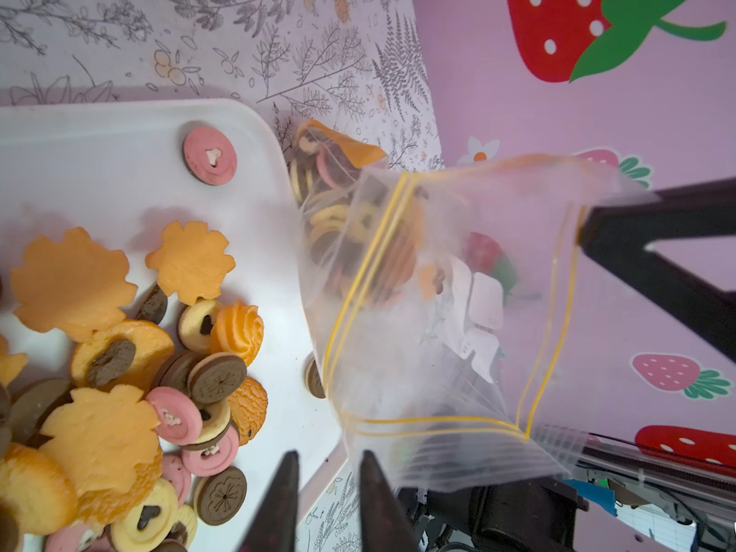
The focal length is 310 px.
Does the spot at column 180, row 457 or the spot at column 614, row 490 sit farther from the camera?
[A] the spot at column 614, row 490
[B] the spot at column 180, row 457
[A] the spot at column 614, row 490
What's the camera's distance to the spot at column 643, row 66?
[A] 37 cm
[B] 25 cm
[A] 37 cm
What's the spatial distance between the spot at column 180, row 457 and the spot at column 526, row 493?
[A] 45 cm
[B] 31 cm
[B] 31 cm
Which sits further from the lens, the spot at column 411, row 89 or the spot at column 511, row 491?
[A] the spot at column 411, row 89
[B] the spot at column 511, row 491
[A] the spot at column 411, row 89
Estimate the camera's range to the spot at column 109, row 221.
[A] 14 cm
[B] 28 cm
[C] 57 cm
[A] 14 cm
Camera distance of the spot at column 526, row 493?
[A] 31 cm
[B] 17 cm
[A] 31 cm
